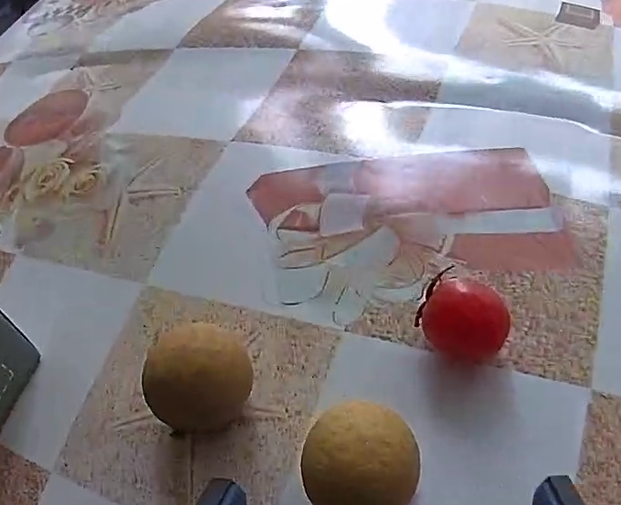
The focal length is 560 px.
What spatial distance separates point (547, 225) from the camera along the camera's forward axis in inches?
6.25

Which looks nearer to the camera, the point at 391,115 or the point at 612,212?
the point at 612,212

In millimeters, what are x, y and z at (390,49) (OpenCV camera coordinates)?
(32, -88, 228)

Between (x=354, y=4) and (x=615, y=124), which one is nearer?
(x=615, y=124)

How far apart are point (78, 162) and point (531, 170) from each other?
0.176 m

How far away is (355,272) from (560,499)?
3.37 inches

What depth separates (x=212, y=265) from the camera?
0.171 m

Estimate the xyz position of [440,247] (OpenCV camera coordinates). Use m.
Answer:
(0.037, -0.002, 0.160)

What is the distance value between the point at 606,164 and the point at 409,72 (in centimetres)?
8.6

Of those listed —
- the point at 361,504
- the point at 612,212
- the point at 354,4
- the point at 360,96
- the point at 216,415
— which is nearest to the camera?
the point at 361,504

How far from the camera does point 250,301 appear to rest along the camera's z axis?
6.31 inches

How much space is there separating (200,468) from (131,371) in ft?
0.125

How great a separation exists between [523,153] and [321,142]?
0.228 ft

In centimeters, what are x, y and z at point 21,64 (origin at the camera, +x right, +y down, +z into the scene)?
(-18.1, -12.2, 30.4)

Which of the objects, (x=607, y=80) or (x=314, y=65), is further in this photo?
(x=314, y=65)

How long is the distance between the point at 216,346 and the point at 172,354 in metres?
0.011

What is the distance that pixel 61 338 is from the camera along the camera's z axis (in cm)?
16.7

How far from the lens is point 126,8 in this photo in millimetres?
313

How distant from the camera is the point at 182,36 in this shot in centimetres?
27.0

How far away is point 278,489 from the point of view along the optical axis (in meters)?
0.125

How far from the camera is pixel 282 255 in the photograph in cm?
16.9

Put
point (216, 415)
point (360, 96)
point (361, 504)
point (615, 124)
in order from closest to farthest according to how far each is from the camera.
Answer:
1. point (361, 504)
2. point (216, 415)
3. point (615, 124)
4. point (360, 96)

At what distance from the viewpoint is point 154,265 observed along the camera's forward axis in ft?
0.578
